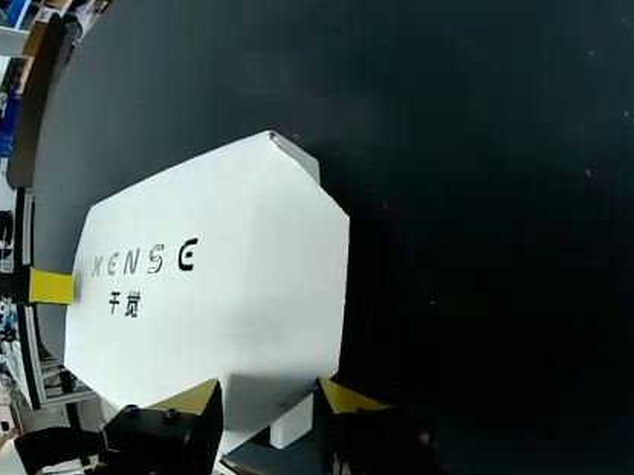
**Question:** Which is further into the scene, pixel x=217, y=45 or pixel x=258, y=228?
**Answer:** pixel x=217, y=45

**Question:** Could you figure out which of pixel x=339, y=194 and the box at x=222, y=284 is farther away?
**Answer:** pixel x=339, y=194

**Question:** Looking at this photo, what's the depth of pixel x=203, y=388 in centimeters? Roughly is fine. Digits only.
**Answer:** 9

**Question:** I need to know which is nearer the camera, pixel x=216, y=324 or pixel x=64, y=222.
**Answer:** pixel x=216, y=324

